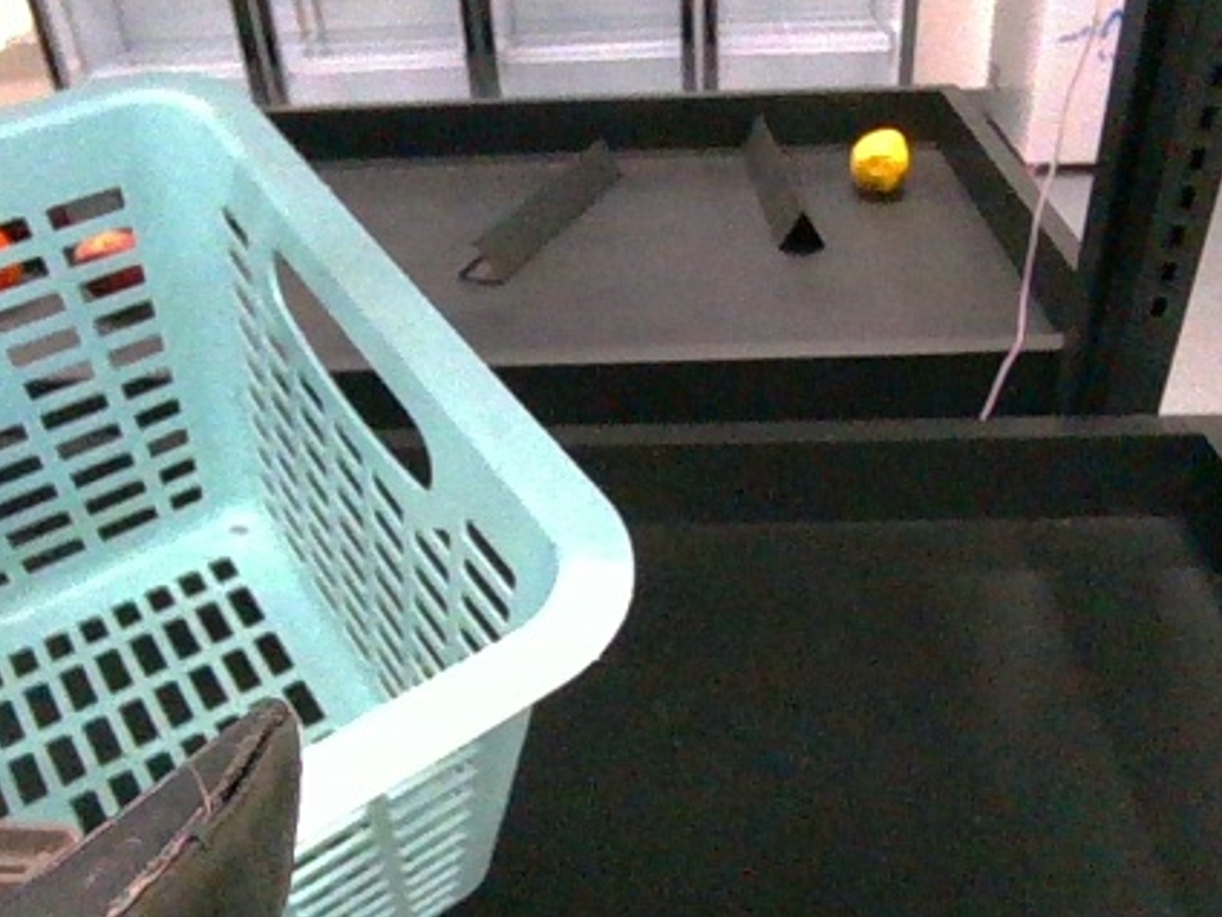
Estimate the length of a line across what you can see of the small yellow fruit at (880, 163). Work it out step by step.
Real size ≈ 8.2 cm
Opposite edges: (880, 128), (880, 200)
Size in pixels = 200 - 128 = 72 px
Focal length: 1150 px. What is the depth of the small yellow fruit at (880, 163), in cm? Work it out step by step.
Depth = focal length · real size / size in pixels = 1150 · 8.2 / 72 = 131.0 cm
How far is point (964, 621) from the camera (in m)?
0.73
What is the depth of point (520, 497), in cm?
26.2
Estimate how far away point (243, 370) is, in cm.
44.3
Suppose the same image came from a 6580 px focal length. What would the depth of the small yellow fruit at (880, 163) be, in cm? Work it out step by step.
Depth = focal length · real size / size in pixels = 6580 · 8.2 / 72 = 749.4 cm
